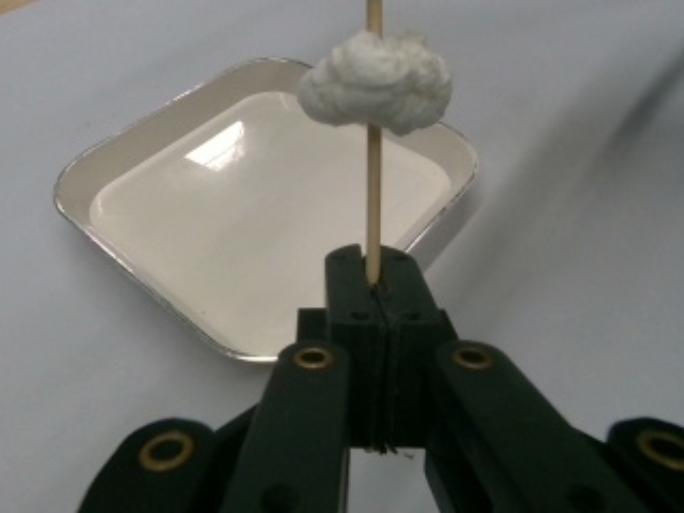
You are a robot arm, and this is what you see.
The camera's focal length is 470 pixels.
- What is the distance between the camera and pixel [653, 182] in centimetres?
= 23.1
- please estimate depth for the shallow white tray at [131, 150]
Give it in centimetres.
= 22.6
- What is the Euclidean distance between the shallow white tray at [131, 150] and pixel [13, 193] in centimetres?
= 6.2
